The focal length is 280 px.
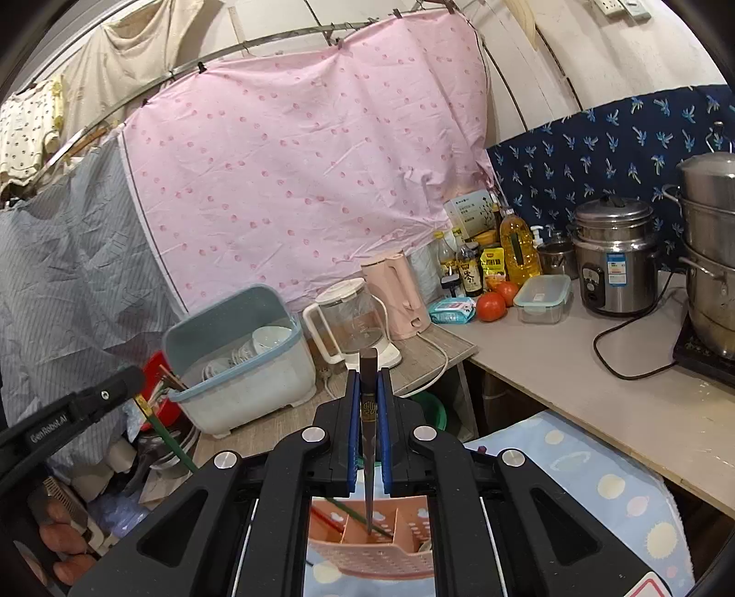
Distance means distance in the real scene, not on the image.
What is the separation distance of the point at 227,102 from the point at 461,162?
0.89m

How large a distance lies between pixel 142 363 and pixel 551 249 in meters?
1.50

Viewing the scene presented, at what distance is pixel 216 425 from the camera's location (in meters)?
0.63

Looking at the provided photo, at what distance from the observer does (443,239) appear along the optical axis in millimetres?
1040

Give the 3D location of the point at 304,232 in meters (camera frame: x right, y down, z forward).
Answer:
(-0.205, -0.241, 0.859)

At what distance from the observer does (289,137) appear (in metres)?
0.77

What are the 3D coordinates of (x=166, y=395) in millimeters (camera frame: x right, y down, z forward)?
(-614, 262, 672)

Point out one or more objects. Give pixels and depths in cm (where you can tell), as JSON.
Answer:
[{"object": "green chopstick", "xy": [348, 510], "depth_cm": 29.1}, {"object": "dark brown chopstick", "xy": [368, 450]}, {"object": "blue dotted tablecloth", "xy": [611, 487]}]

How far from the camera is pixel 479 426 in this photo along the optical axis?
89.1cm

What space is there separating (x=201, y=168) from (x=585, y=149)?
1.19 metres

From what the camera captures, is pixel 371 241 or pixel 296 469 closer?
pixel 296 469

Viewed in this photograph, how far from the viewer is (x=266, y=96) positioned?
2.314 ft

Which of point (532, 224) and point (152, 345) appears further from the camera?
point (532, 224)

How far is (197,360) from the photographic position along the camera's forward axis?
0.79 metres

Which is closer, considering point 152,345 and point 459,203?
point 152,345

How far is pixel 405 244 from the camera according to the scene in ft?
3.27

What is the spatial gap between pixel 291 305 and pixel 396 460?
0.87 m

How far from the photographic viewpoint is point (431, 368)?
0.65 m
